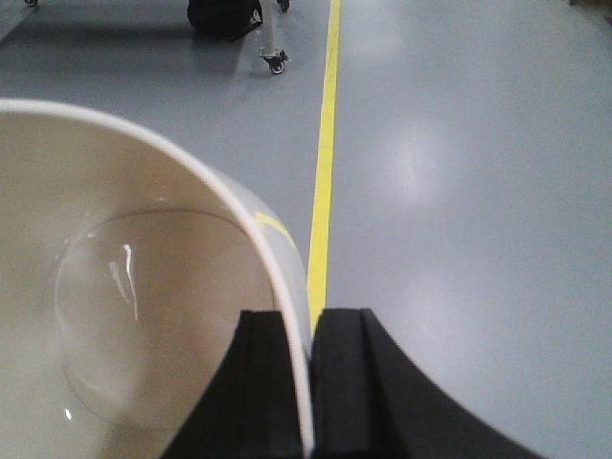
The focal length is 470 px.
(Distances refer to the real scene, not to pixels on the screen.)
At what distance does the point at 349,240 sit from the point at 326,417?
52.72 inches

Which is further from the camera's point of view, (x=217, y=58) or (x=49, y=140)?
(x=217, y=58)

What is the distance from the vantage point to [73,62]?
7.028ft

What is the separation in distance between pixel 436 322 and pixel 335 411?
47.61 inches

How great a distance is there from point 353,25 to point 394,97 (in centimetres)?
65.7

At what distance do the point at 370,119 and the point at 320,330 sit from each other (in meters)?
1.79

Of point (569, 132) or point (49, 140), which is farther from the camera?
point (569, 132)

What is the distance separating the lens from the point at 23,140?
13.9 cm

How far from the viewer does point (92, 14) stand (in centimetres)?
247.6

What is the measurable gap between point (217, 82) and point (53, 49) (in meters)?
0.87

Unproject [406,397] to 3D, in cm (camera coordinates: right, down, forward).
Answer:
(1.7, 2.8, 8.1)

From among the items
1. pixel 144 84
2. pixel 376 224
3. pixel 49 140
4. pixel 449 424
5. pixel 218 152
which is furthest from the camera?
pixel 144 84

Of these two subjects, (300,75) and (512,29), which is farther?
(512,29)

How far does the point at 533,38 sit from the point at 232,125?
1.51 meters

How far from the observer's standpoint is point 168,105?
1.90m

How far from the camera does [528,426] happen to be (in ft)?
3.48

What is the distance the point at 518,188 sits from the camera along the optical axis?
1.56m

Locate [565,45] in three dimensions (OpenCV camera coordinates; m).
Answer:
(1.202, -0.854, 2.197)

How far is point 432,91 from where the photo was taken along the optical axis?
1.95 m

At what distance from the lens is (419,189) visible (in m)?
1.57

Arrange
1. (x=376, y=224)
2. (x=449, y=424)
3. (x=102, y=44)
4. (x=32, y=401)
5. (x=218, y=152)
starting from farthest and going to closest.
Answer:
(x=102, y=44)
(x=218, y=152)
(x=376, y=224)
(x=32, y=401)
(x=449, y=424)

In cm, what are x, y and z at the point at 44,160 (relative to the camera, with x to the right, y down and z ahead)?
(-8.1, -2.2, 14.8)

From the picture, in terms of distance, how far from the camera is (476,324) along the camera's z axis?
4.034ft
